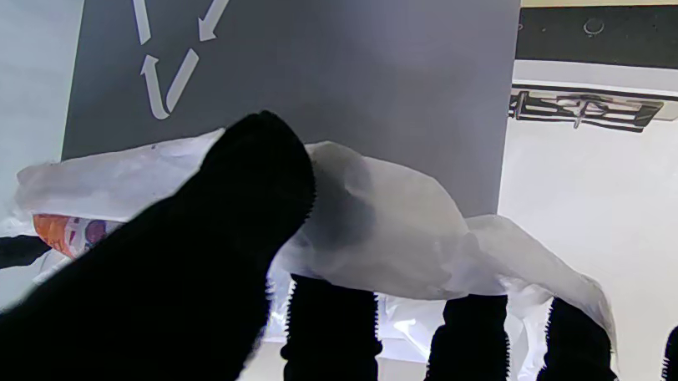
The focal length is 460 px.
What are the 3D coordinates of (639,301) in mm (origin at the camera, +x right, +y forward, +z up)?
(334, 460, -123)

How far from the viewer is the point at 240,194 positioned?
0.241ft

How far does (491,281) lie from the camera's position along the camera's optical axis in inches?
4.54

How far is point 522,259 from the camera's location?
0.116 m

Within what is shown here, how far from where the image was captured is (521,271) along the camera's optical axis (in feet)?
0.377

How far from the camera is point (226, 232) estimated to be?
0.222 ft

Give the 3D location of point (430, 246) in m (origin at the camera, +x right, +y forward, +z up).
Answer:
(0.023, 0.110, -0.014)

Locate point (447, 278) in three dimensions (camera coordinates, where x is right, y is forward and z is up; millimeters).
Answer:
(28, 113, -22)

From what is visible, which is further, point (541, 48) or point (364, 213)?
point (541, 48)

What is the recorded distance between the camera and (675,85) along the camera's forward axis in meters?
0.458

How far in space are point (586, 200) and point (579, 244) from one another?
0.053 metres

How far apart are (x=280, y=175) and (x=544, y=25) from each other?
1.879ft

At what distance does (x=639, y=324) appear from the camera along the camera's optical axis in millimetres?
457

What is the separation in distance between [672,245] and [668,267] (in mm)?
25

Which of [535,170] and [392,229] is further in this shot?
[535,170]

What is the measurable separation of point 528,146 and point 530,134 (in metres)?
0.015

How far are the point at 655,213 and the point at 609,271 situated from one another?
3.22 inches

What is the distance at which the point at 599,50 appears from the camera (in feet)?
1.656

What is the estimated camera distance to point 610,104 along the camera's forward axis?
0.496 m

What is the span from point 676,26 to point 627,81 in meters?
0.083
